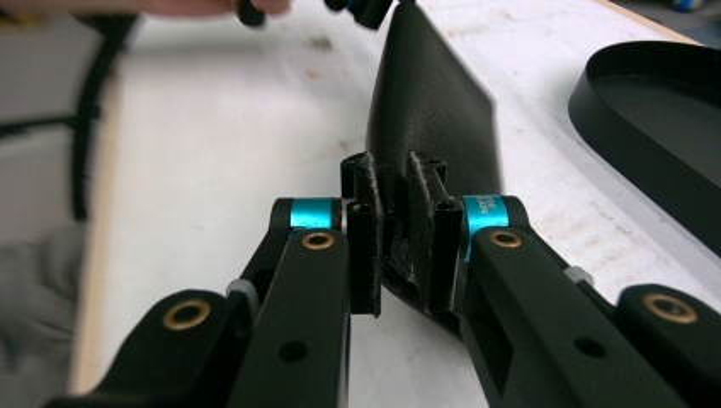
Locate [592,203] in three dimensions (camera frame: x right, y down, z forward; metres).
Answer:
(0.136, 0.000, 0.216)

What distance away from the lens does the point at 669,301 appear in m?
0.06

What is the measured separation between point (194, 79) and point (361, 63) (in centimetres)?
13.7

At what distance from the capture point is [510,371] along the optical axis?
6.0cm

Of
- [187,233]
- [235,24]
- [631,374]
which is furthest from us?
[235,24]

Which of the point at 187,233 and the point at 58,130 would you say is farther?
the point at 58,130

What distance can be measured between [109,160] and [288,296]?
22.4 cm

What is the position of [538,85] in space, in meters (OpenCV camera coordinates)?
(0.146, -0.097, 0.302)

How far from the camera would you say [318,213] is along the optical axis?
0.09m

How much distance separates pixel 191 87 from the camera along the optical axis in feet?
0.94

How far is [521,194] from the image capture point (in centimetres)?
21.8

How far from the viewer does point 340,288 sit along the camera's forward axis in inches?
2.46

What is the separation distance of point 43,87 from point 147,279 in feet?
5.52

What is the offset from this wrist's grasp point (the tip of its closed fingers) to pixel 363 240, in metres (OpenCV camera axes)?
(-0.008, 0.002, -0.025)

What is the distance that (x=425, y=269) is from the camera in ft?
0.30

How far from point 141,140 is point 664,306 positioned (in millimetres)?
272

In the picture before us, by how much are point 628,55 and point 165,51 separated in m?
0.39

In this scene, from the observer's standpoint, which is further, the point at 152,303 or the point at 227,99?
the point at 227,99

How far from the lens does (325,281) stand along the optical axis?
0.06 m

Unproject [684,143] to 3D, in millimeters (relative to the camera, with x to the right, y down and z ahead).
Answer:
(228, -42, 258)

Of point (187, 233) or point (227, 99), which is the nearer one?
point (187, 233)

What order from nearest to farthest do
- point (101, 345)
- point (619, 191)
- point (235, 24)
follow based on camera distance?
point (101, 345) < point (619, 191) < point (235, 24)

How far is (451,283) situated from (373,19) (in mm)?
190

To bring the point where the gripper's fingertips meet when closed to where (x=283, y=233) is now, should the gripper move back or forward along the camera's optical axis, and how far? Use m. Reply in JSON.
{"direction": "back", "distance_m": 0.024}

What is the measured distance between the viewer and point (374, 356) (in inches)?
6.03

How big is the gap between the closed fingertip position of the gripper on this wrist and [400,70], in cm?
9.2

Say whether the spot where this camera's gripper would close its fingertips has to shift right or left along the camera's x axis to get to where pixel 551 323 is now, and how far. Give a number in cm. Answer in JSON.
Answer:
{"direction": "right", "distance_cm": 1.9}
